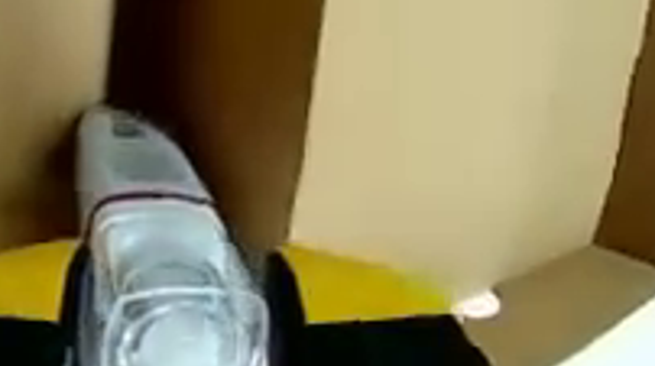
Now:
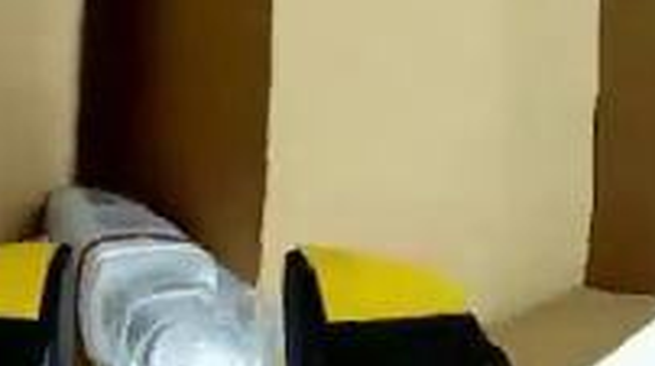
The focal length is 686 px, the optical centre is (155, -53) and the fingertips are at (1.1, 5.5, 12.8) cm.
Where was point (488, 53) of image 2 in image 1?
[549, 9]
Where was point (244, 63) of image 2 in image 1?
[293, 3]
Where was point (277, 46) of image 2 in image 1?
out of view
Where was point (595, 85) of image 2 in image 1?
[638, 40]
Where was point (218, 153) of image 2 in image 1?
[257, 85]
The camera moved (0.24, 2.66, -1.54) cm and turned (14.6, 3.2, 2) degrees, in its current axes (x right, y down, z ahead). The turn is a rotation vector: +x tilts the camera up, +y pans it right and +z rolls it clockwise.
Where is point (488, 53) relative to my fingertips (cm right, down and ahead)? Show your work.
Match in image 1: (549, 9)
Lens distortion: noticeable, but triangulation still works here
With the camera's turn undone = (549, 9) rotated by (-14.6, -3.2, -2) degrees = (524, 175)
Disparity in y = 175 - 53 = 122 px
Pixels from centre = 175 - (-53) = 228 px
Depth = (focal length * move down - pixels from centre * move ahead) / disparity = (686 * 2.66 - 228 * (-1.54)) / 122 = (1824.76 - (-351.12)) / 122 = 2175.88 / 122 = 17.8 cm
Right of the camera ~ 9.5 cm
Down from the camera ~ 3.0 cm
Offset = (right, down, depth) - fingertips = (9.5, 3.0, 17.8) - (1.1, 5.5, 12.8) = (8.4, -2.5, 5.0) cm
Between the fingers? no
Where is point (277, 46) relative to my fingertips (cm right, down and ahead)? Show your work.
Match in image 1: out of view, so can't triangulate
Depth ~ 15.0 cm
Right of the camera = (x - centre x) * depth / focal length = (277 - 155) * 15.0 / 686 = 2.7 cm
Down from the camera = (y - centre y) * depth / focal length = (46 - (-53)) * 15.0 / 686 = 2.2 cm
Offset = (right, down, depth) - fingertips = (2.7, 2.2, 15.0) - (1.1, 5.5, 12.8) = (1.6, -3.3, 2.2) cm
Between the fingers? no
